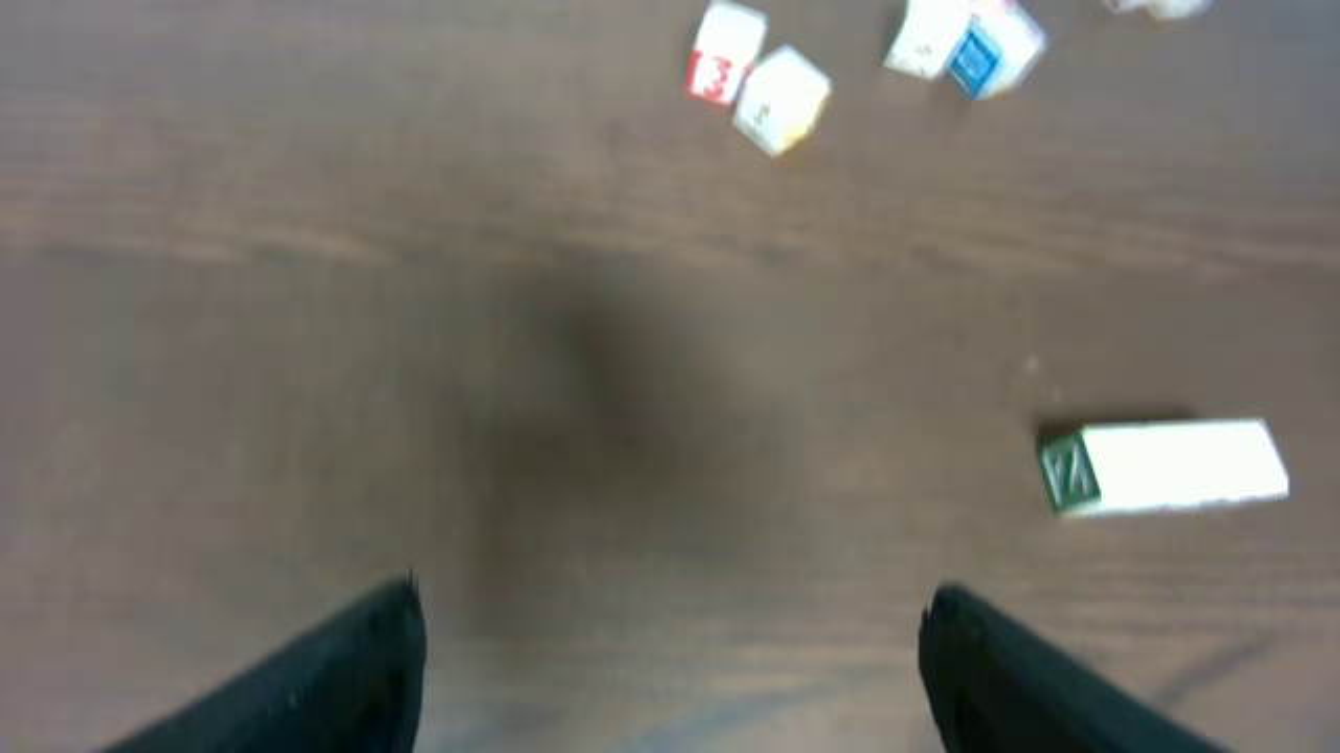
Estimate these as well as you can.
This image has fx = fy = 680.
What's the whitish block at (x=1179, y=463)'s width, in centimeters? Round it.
Approx. 4cm
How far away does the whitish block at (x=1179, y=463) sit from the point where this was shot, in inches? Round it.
Approx. 11in
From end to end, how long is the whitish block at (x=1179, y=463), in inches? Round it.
Approx. 4in
